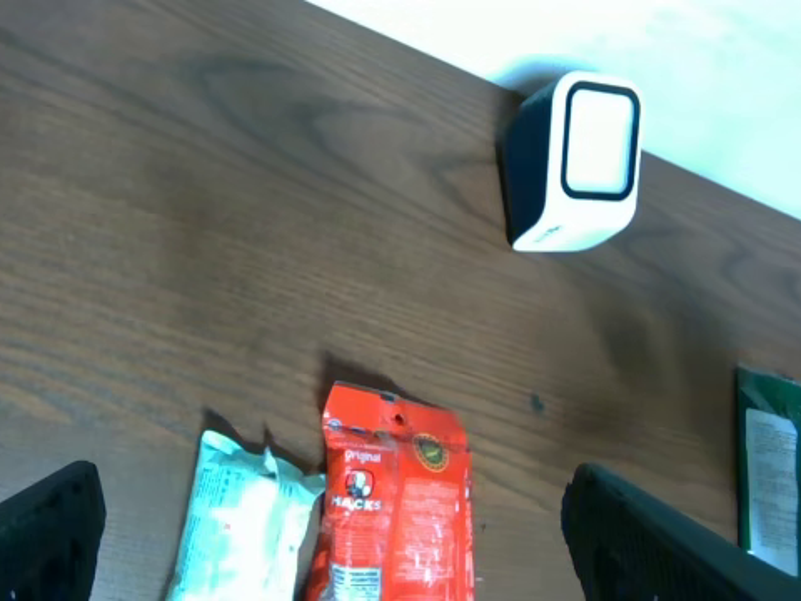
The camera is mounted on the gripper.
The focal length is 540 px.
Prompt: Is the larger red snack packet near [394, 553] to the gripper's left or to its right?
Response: right

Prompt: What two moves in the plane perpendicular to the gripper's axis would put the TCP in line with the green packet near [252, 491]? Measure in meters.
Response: left 0.045 meters; down 0.168 meters

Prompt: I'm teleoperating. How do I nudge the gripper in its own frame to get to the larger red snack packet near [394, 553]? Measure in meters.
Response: right 0.041 meters; down 0.214 meters; forward 0.160 meters

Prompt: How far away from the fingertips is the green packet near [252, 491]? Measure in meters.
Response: 0.240 meters

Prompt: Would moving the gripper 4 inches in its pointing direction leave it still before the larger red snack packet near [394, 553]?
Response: yes

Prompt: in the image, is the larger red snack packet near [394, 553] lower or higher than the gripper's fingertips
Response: lower

